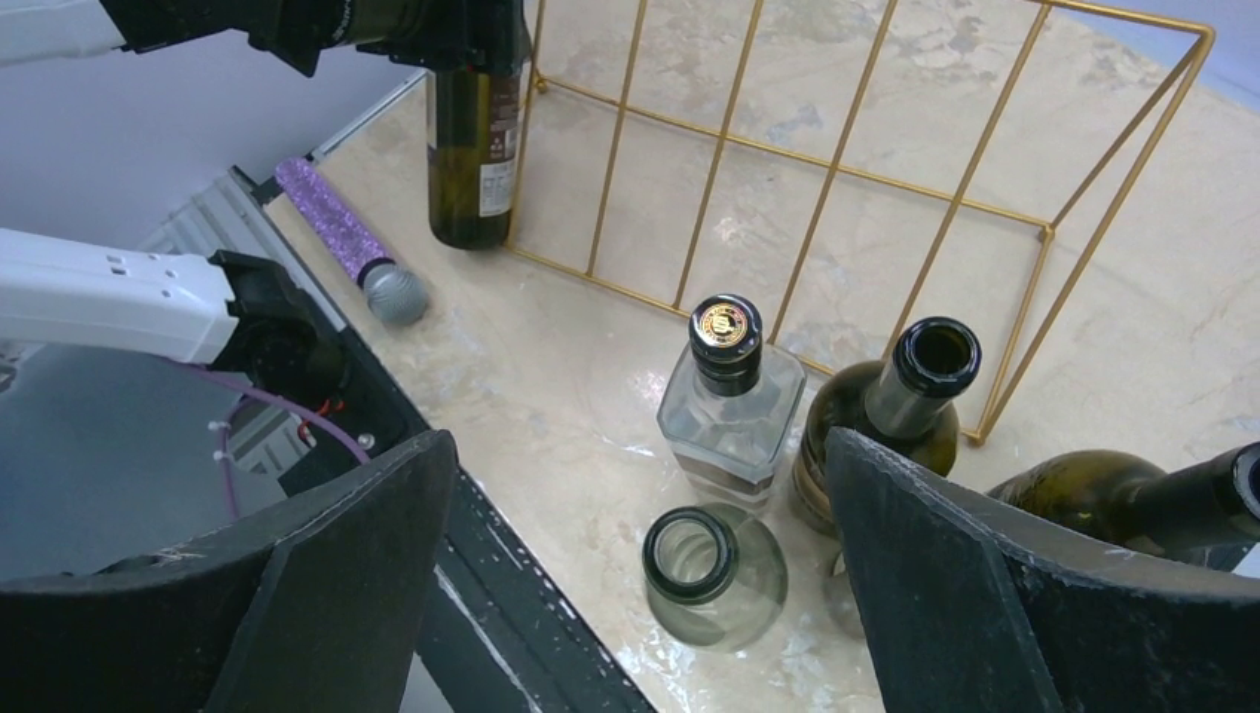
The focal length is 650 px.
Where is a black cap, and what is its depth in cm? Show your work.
Position in the image: (724, 330)
Opposite edges: (691, 345), (761, 345)
Span in pixels = 761 - 691 = 70 px
Physical span ≈ 2.7 cm
Distance = focal length * physical span / span in pixels = 650 * 2.7 / 70 = 25.1 cm
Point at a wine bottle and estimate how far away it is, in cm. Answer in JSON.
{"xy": [474, 100], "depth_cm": 50.7}
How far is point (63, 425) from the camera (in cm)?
61.5
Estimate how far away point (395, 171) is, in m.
0.672
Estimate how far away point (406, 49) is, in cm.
41.5
